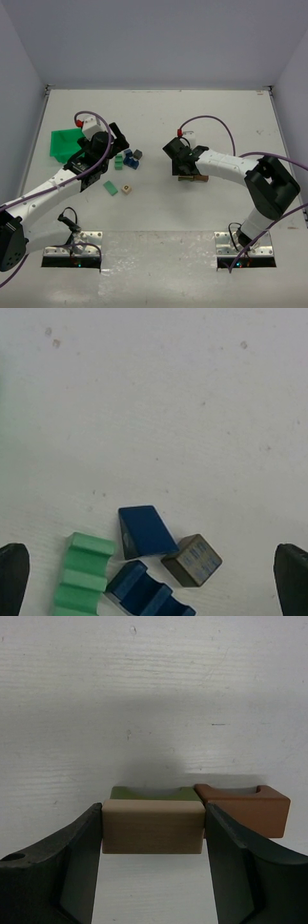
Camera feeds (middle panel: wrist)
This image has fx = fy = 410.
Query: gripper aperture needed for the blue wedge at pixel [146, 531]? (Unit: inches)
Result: The blue wedge at pixel [146, 531] is roughly 1.3 inches across.
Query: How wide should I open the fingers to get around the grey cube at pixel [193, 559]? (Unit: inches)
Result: The real width of the grey cube at pixel [193, 559] is roughly 1.5 inches.
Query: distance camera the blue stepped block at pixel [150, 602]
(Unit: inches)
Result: Looking through the camera, the blue stepped block at pixel [150, 602] is about 11.3 inches away.
